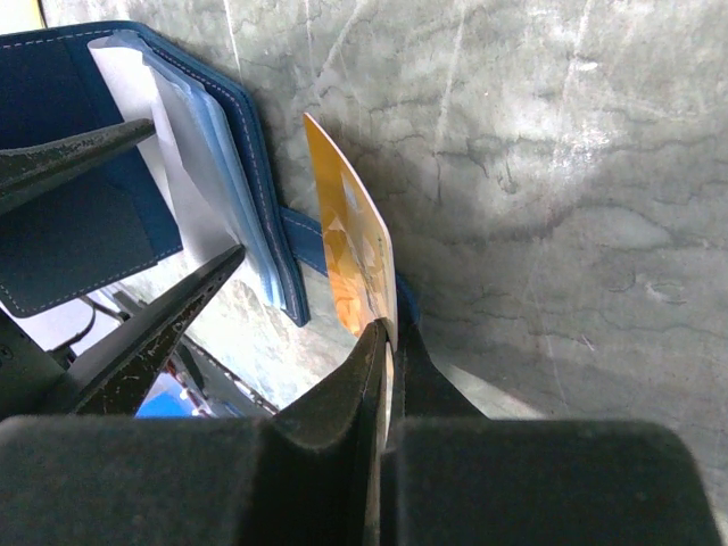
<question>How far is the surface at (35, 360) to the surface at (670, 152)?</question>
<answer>Best guess: 0.204 m.</answer>
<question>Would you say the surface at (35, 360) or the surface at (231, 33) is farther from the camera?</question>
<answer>The surface at (35, 360) is more distant.</answer>
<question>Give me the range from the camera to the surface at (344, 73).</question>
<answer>0.113 m or so.</answer>
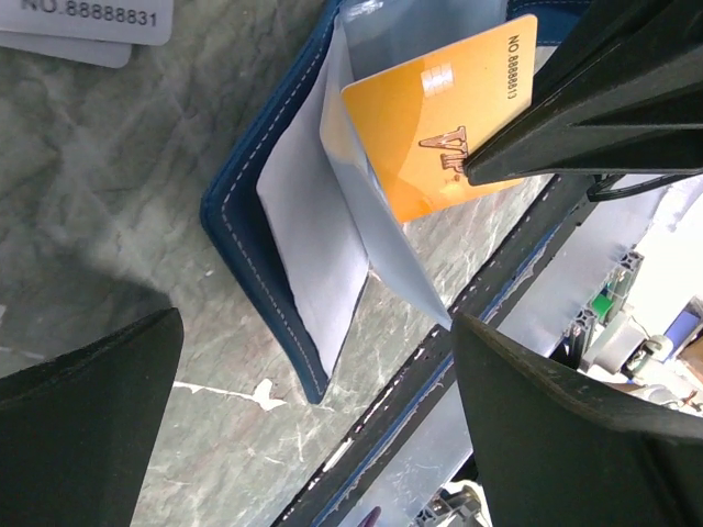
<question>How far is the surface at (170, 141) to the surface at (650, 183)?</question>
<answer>Best guess: 0.463 m.</answer>
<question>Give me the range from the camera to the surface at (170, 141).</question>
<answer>0.120 m or so.</answer>
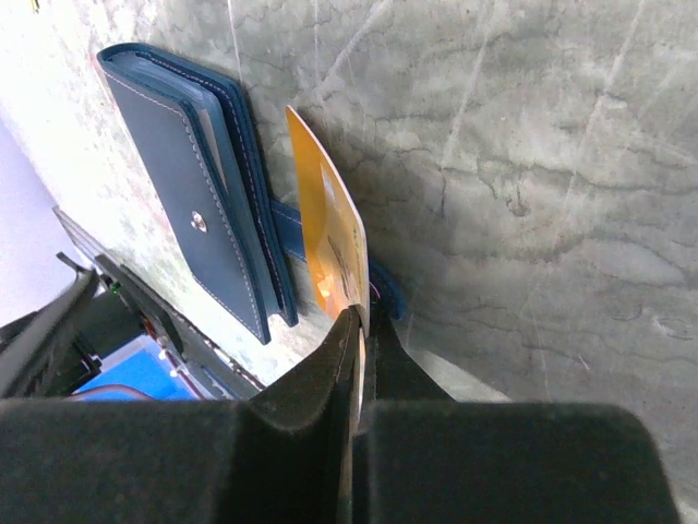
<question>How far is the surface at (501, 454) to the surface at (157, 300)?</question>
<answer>Best guess: 0.487 m.</answer>
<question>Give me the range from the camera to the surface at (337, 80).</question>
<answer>0.110 m or so.</answer>
